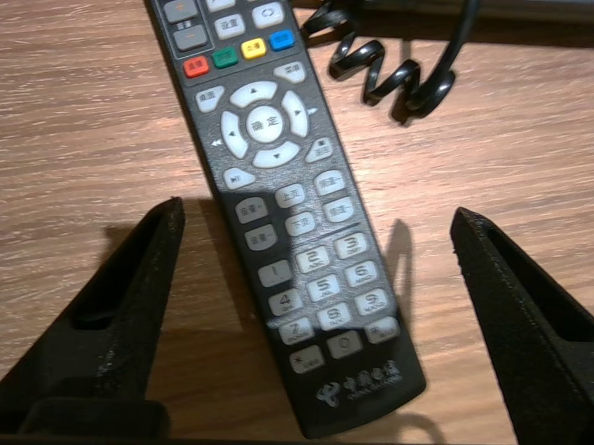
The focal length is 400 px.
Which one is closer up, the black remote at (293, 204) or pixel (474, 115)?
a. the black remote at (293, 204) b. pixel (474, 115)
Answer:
a
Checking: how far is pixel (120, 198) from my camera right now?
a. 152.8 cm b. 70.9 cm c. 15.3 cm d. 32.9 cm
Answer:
c
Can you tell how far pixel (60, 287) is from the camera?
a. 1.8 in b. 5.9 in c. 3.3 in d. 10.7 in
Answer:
b
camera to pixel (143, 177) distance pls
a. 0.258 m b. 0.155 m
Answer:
b
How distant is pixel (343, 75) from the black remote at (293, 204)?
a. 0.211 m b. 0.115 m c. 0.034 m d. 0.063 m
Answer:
d
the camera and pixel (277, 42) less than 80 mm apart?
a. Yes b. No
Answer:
b
